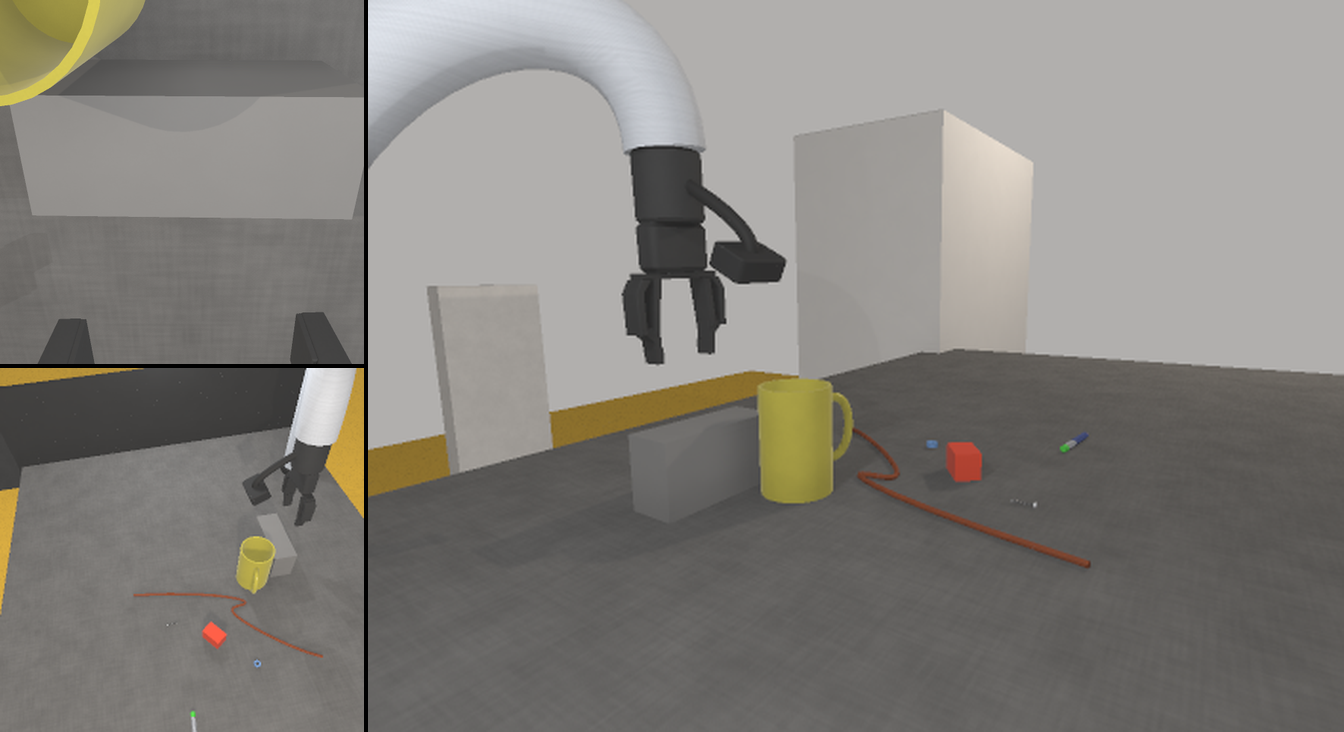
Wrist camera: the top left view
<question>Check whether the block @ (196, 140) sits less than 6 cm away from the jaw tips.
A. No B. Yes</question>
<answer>A. No</answer>
